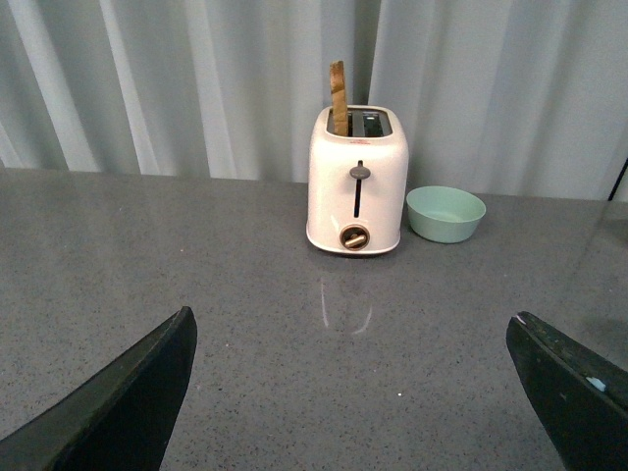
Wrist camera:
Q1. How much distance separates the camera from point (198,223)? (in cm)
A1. 64.4

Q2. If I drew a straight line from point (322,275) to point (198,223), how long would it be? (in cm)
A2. 24.5

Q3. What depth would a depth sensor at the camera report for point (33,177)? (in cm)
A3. 80.6

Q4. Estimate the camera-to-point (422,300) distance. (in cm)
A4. 48.2

